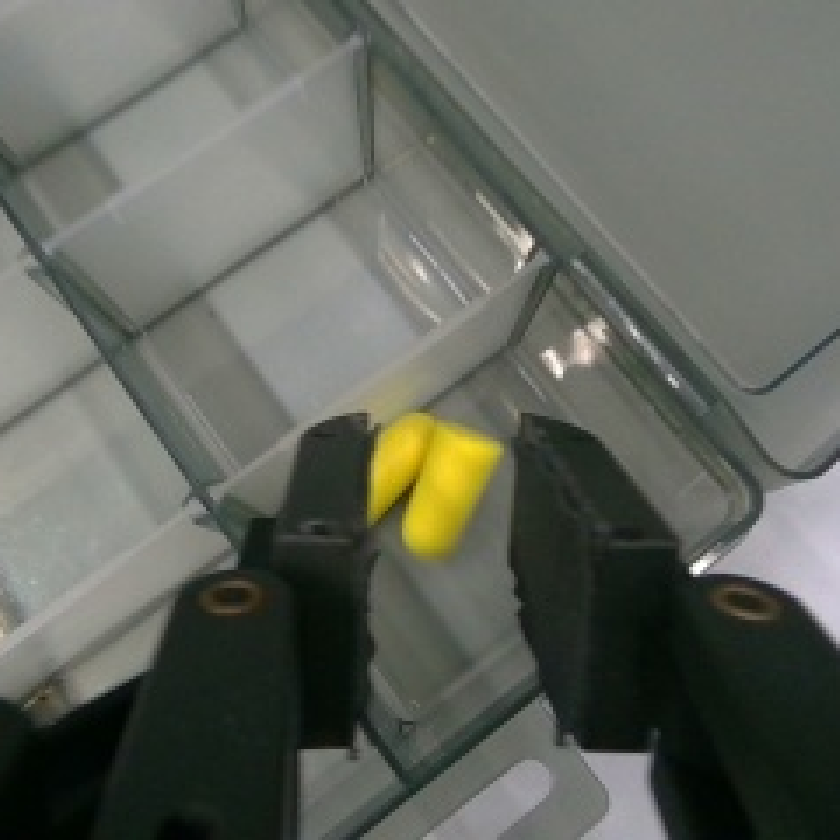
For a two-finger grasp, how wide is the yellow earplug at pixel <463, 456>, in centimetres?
1.1 centimetres
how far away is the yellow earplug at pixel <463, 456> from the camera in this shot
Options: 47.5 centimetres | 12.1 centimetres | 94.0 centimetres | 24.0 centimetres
12.1 centimetres
